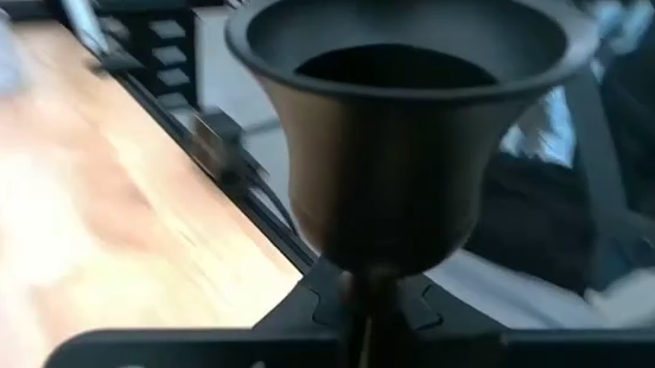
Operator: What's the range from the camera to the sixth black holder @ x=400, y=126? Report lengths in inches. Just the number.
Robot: 2.1
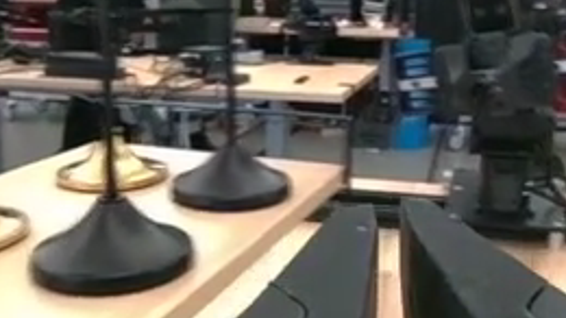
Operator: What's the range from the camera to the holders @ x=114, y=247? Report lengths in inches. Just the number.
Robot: 11.7
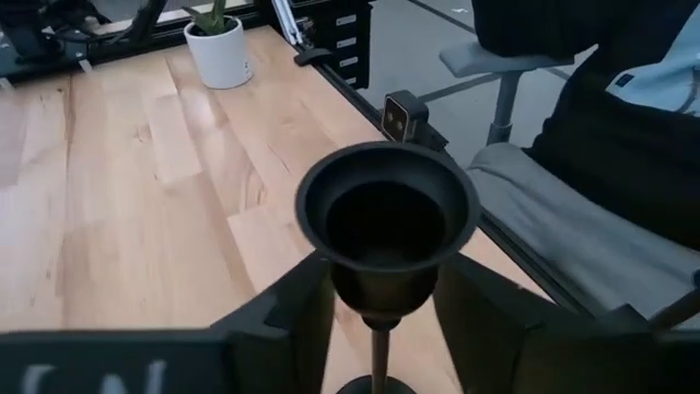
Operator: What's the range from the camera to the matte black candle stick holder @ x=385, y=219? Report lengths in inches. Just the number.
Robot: 3.3
